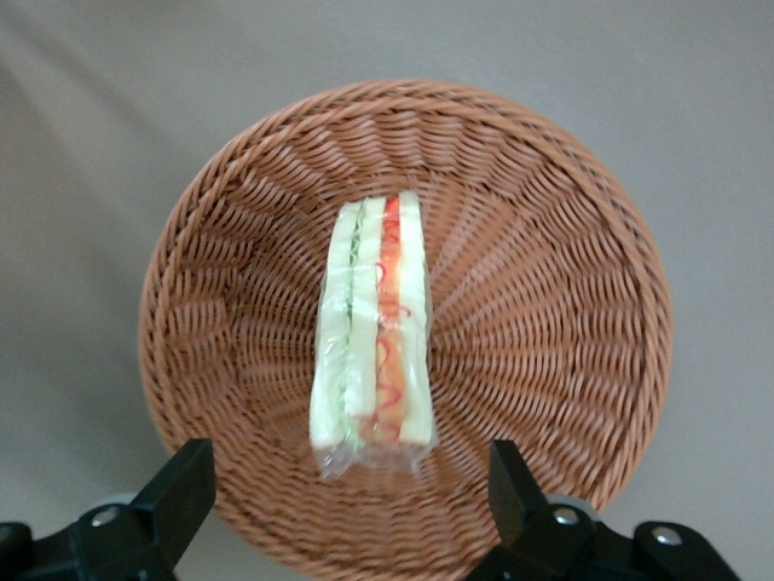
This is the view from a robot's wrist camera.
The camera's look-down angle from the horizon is 79 degrees.
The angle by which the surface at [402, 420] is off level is 30 degrees.
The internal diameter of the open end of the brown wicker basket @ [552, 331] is 270 millimeters.
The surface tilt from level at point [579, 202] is 63 degrees.
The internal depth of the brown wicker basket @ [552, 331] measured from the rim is 44 millimeters.
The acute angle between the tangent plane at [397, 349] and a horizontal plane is 51 degrees.
